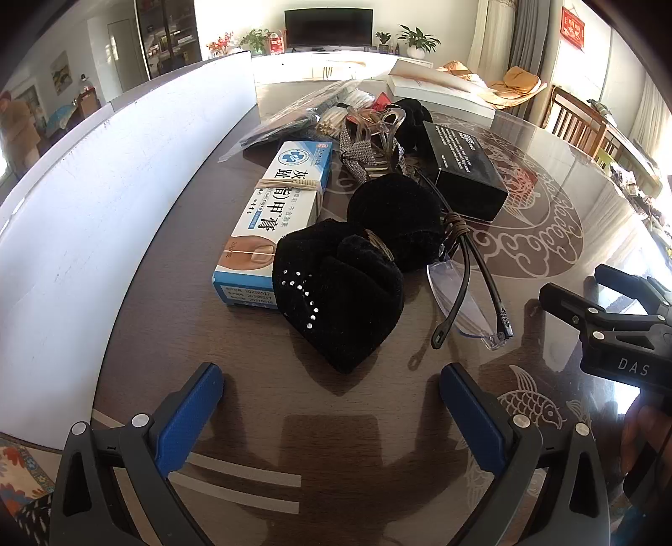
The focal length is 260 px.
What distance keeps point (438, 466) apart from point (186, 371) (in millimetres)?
131

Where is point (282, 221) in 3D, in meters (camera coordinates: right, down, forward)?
(-0.026, -0.038, 0.140)

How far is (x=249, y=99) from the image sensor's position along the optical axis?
1.003 ft

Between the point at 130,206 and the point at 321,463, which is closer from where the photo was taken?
the point at 321,463

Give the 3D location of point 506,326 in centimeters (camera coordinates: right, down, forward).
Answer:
(8.3, 1.7, 10.1)

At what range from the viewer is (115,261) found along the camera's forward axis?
0.127 m

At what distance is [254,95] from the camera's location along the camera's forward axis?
0.322 meters

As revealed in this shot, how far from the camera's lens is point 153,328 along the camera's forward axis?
128 millimetres

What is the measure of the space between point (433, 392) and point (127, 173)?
0.226 metres

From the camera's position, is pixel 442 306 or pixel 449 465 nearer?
pixel 449 465

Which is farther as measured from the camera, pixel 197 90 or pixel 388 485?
pixel 197 90

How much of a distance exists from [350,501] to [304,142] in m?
0.234

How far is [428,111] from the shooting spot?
230 millimetres

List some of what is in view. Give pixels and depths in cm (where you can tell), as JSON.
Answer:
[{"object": "black box", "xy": [466, 168], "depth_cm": 15.3}, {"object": "glass-topped table", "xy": [294, 395]}, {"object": "black velvet bow", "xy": [336, 294], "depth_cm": 10.4}, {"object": "long white panel", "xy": [105, 202]}, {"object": "blue-and-white ointment box", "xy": [273, 214], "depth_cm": 14.3}]

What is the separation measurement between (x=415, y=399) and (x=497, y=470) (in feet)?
0.191

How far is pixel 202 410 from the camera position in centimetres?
8.7

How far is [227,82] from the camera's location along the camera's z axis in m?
0.227

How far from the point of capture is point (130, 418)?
0.098 m
